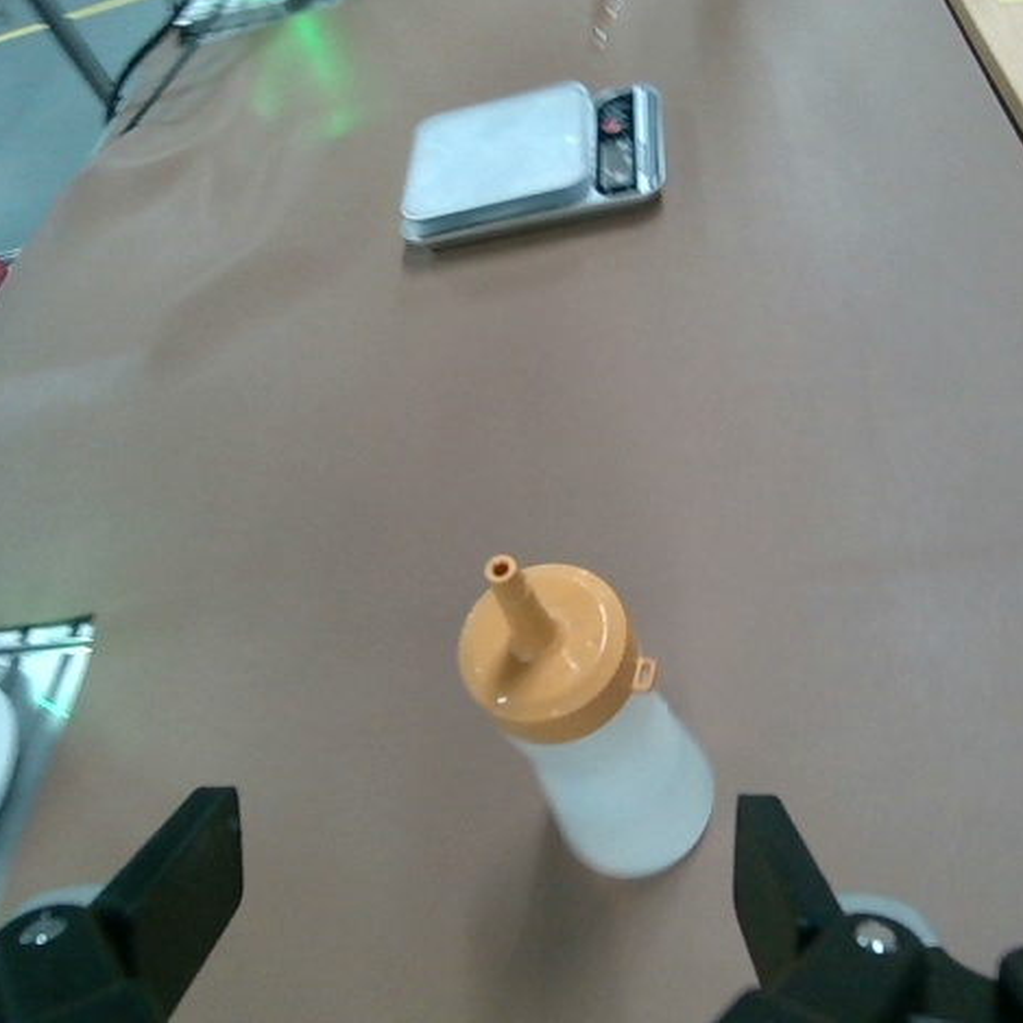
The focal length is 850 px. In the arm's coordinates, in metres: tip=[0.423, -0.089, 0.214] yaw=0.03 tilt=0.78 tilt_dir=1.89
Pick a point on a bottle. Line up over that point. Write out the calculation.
Bottle: pixel (581, 729)
Where the gripper would land: (674, 959)
Error right in the image ≈ 0.000 m
Error up in the image ≈ 0.044 m
Image right, in the arm's axes = (cos(yaw), sin(yaw)) = (cos(0.03), sin(0.03)) = (1.000, 0.030)
Image up, in the arm's axes = (-sin(yaw), cos(yaw)) = (-0.030, 1.000)
Move = error right × image right + error up × image up = 0.000 × (1.000, 0.030) + 0.044 × (-0.030, 1.000) = (-0.001, 0.044) m
New position = tip + move = (0.423, -0.089) + (-0.001, 0.044) = (0.422, -0.045) m
Distance to move = √((-0.001)² + 0.044²) = 0.044 m
Lined up already (within 0.02 m)? 0.044 ≥ 0.02, so no
